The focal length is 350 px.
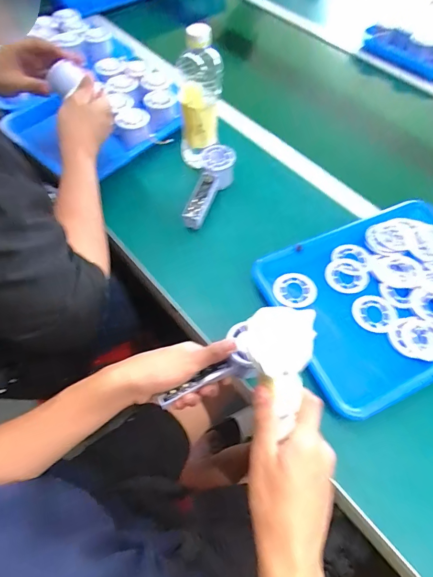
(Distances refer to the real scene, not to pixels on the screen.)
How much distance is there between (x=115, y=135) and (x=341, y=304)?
0.466m

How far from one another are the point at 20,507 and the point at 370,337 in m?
0.451

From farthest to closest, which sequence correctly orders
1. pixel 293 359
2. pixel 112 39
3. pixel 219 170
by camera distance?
pixel 112 39 > pixel 219 170 > pixel 293 359

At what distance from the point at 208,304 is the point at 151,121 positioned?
1.158 feet

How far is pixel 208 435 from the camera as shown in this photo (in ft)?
3.377

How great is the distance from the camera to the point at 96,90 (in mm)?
511

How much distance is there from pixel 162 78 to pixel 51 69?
0.215 meters

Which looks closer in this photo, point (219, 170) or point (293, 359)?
point (293, 359)

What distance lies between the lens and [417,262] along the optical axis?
1.764 feet

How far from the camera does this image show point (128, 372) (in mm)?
380

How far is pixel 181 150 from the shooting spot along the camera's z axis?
2.094 feet

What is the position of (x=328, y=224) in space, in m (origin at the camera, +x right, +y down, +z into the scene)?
(0.194, -0.111, 0.609)

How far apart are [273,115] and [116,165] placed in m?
1.070

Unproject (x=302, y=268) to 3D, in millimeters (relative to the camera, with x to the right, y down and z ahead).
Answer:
(131, -31, 533)

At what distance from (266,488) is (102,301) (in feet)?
0.894

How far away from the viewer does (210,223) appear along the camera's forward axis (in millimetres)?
581

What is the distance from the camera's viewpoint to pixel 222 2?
121.4 cm

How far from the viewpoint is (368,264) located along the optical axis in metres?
0.545

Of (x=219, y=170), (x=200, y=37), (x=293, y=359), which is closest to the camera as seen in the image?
(x=293, y=359)

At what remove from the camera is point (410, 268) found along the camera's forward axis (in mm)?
527

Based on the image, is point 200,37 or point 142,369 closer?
point 142,369

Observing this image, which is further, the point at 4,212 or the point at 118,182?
the point at 118,182

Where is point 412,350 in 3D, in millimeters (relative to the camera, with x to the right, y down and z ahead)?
(262, 83, 470)
